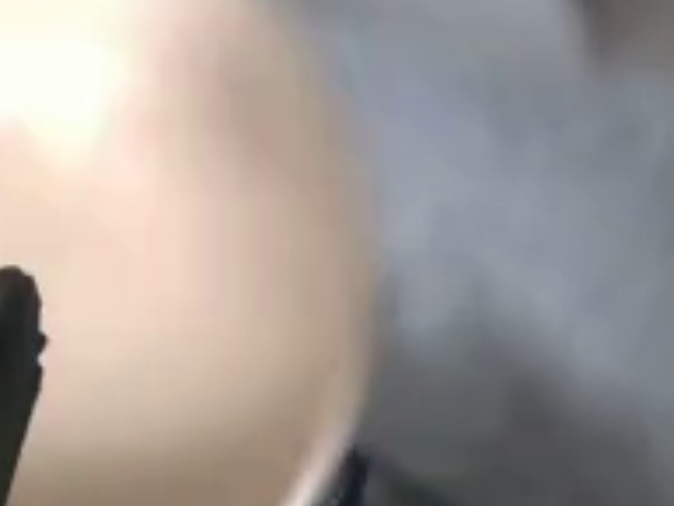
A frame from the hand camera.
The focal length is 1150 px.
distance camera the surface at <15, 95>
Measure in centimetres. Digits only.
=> 26.2
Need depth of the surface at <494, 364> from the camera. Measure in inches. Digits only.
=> 30.0
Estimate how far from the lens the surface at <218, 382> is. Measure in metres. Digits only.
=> 0.255
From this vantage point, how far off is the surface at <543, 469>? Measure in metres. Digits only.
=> 0.744
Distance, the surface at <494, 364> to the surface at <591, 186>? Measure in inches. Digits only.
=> 5.3
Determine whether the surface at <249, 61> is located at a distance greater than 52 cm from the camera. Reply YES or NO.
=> NO.
